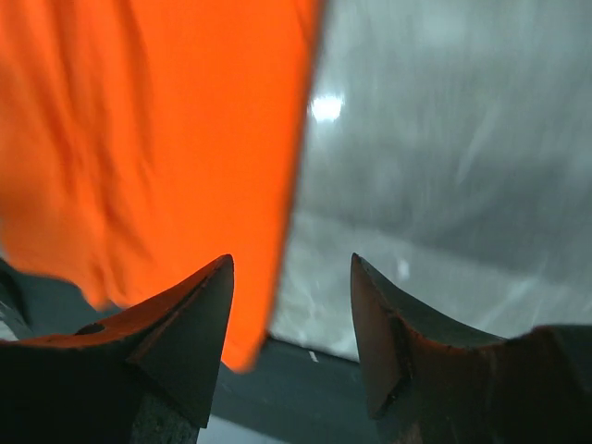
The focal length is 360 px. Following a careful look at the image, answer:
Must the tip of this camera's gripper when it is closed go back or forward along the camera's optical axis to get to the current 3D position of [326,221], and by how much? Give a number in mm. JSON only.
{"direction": "forward", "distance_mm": 25}

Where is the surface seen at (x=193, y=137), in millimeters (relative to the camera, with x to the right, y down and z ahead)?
(-52, -39, 171)

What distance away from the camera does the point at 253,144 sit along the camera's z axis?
0.162 meters

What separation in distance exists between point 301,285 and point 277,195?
57 millimetres

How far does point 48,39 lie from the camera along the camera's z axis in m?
0.169

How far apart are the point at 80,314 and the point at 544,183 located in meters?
0.349

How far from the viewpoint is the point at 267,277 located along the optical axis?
0.662 feet

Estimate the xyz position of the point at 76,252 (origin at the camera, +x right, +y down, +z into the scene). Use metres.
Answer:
(-0.161, 0.023, 0.256)

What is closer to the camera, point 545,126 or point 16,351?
point 16,351

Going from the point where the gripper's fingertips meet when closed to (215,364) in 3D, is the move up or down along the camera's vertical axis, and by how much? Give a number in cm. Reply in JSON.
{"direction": "down", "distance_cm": 2.9}

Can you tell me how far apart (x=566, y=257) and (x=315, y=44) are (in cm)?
12.7

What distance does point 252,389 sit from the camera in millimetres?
271

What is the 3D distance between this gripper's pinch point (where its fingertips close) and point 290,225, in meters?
0.038

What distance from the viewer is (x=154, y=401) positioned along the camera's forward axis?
73 mm

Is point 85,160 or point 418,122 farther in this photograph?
point 85,160

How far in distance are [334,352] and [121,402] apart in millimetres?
175

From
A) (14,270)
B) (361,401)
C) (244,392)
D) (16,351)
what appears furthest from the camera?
(14,270)

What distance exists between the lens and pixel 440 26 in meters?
0.119

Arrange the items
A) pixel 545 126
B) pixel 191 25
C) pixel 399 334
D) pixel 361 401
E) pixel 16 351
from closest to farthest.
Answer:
pixel 16 351, pixel 399 334, pixel 545 126, pixel 191 25, pixel 361 401

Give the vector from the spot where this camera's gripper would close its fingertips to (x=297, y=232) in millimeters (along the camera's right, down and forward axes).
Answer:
(2, -12, 35)

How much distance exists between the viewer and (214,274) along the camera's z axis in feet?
0.395

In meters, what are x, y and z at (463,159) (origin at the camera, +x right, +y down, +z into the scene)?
(0.061, -0.023, 0.137)

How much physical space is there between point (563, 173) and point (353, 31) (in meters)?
0.090

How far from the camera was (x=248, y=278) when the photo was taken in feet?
0.678

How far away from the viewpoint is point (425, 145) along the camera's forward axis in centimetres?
14.0

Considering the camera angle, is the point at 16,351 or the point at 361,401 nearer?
the point at 16,351

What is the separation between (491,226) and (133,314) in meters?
0.132
